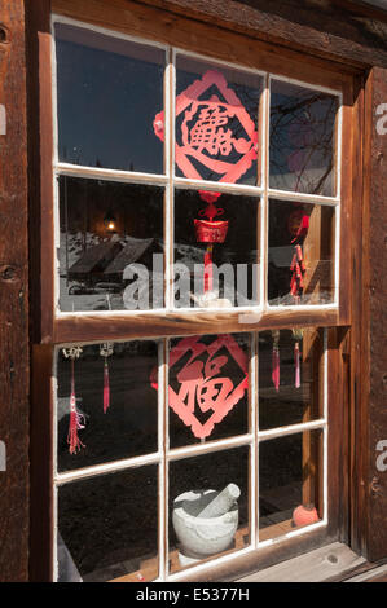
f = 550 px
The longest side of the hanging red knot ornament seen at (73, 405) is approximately 0.9 feet.
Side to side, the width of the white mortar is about 0.6 feet.
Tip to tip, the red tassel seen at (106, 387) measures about 0.5 feet.
